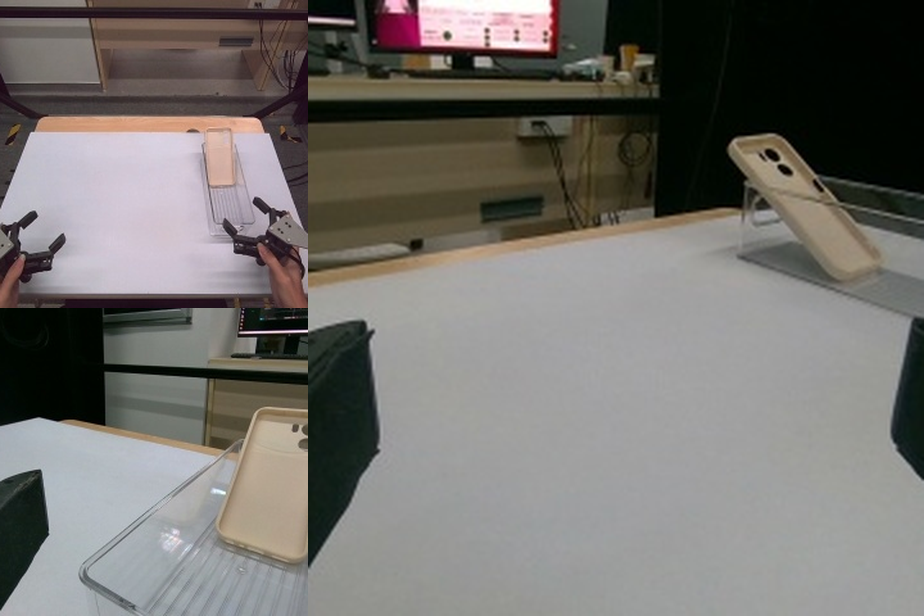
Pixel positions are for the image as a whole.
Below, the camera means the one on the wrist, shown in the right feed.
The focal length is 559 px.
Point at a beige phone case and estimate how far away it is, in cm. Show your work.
Location: (804, 204)
Endpoints: (743, 137), (867, 273)
Size in the image = √((867 - 743)² + (273 - 137)²) = 184 px
Real size ≈ 17.3 cm
Depth = focal length × real size / size in the image = 559 × 17.3 / 184 = 52.6 cm
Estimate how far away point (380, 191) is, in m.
1.479
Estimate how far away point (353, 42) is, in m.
1.930
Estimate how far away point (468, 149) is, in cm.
157.2
